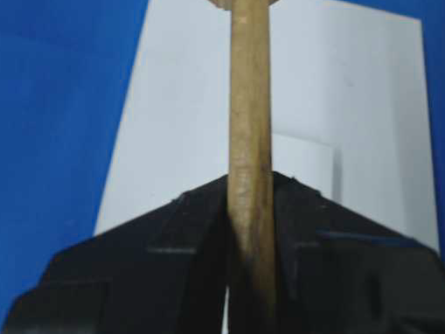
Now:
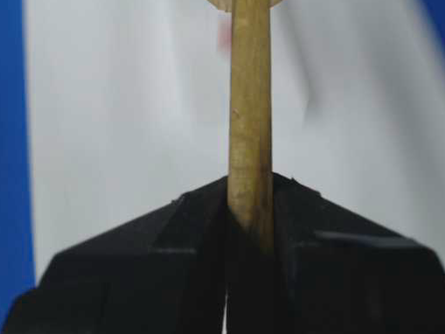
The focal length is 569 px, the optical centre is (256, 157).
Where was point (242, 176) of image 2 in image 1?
moved
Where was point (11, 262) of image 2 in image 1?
out of view
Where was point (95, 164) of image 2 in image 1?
out of view
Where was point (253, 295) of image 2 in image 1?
moved
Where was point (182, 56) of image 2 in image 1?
out of view
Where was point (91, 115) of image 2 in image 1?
out of view
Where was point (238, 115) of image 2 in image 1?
moved
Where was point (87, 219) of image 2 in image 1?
out of view
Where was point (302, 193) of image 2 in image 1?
on the gripper
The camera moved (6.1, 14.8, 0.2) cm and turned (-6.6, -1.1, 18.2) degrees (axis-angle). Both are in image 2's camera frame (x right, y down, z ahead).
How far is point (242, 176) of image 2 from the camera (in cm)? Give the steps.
In image 1: it moved, so can't triangulate
Estimated depth ≈ 13.0 cm
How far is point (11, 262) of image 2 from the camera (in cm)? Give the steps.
In image 1: out of view, so can't triangulate
Estimated depth ≈ 28.9 cm
